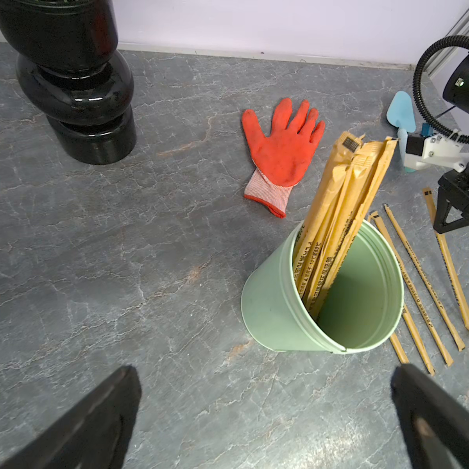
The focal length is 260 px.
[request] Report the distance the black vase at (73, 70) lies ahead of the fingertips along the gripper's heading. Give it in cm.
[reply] roughly 21.0 cm
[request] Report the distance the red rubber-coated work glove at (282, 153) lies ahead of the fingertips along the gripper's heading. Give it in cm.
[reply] roughly 36.9 cm
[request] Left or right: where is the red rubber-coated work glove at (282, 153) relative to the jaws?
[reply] right
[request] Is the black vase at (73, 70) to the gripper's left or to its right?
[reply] left
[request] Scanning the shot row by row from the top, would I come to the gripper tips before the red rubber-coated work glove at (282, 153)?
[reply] no
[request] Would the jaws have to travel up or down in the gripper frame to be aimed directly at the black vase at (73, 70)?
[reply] up
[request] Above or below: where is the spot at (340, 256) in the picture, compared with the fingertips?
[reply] above
